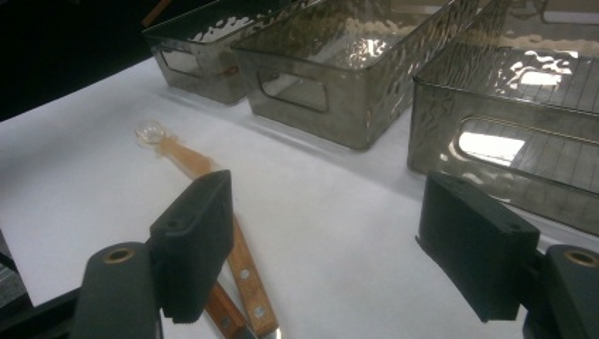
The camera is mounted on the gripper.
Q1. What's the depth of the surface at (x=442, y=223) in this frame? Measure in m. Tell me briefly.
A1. It's roughly 0.087 m from the lens.

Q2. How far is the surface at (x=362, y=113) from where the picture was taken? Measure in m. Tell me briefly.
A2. About 0.245 m.

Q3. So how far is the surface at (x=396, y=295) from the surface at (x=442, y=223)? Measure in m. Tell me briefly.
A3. Approximately 0.105 m.

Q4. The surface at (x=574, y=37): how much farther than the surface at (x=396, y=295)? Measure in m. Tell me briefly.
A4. About 0.152 m.

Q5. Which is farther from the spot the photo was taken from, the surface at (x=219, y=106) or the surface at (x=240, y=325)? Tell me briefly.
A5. The surface at (x=219, y=106) is further away.

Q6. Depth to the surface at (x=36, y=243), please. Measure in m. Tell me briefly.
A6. Depth: 0.249 m.

